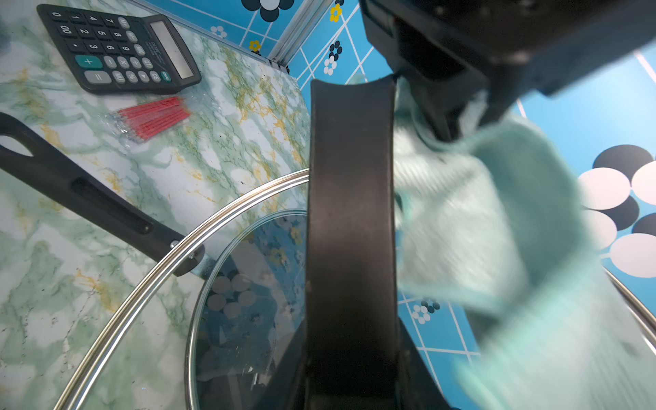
[INFO] distance camera to pixel 289,73 (inches): 26.6
[INFO] distance camera to pixel 216,36 (inches): 22.0
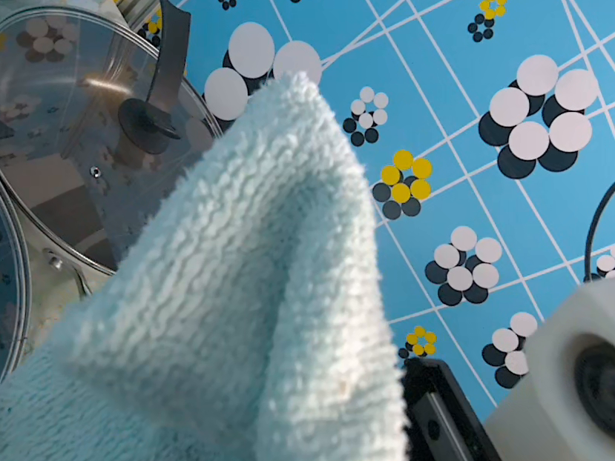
[INFO] distance camera to pixel 210,322 (inches): 3.1
[INFO] distance camera to pixel 471,102 (inches): 26.2
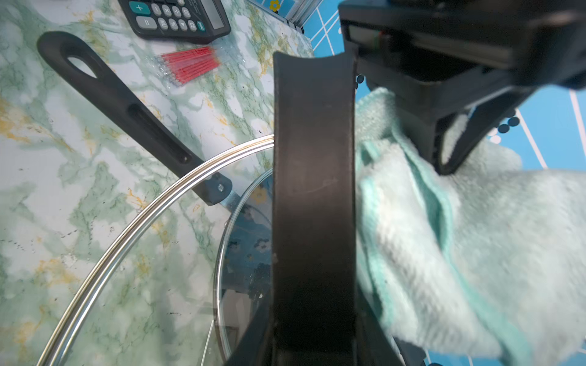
[INFO] distance camera to pixel 82,127 (inches): 8.9
[INFO] distance camera to pixel 356,193 (inches): 3.4
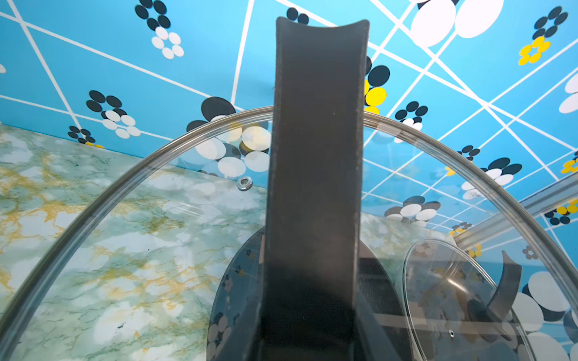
[INFO] distance camera to pixel 434,111 (inches): 15.0
[INFO] distance camera to pixel 120,191 (inches): 6.7
